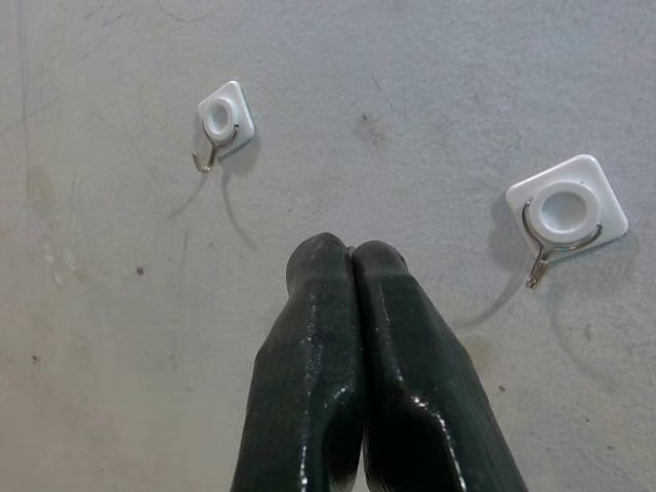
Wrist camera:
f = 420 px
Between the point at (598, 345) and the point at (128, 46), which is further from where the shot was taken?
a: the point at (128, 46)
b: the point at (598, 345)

a

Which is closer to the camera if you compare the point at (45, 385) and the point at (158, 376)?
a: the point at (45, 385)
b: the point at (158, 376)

b

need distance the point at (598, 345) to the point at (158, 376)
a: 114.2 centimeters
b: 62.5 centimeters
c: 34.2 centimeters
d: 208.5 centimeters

c

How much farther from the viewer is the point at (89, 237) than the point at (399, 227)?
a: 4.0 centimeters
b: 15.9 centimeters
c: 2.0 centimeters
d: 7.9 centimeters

b

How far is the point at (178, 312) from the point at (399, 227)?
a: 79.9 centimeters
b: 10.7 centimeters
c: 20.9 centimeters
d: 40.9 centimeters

c

